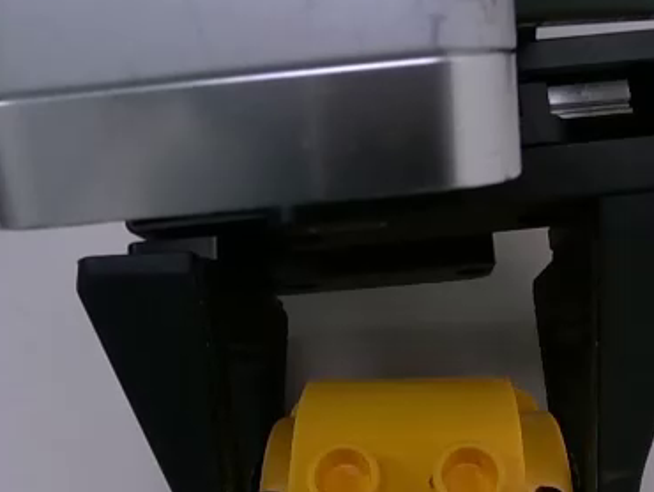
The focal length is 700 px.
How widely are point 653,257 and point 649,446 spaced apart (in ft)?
0.110

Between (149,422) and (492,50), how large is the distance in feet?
0.271

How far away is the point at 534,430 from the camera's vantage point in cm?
10.3

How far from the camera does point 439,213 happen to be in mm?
107

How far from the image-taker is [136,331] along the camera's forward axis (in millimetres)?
113

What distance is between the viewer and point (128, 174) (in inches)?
2.61

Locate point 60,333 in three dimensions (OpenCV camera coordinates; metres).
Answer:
(-0.068, 0.023, 0.187)

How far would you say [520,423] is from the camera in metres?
0.103

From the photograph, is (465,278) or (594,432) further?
(465,278)

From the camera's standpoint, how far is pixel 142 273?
111mm

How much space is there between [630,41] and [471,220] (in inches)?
1.58

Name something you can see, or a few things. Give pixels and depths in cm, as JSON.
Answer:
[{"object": "studded yellow block", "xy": [409, 438], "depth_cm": 9.6}]

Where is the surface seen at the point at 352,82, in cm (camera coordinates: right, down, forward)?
(0.2, -1.4, 6.1)

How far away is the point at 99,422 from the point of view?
6.69 inches

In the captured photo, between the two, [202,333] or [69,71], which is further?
[202,333]

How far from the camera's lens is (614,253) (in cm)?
10.2

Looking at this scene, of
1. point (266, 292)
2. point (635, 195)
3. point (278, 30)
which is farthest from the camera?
point (266, 292)

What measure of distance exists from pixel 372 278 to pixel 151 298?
2.28 inches
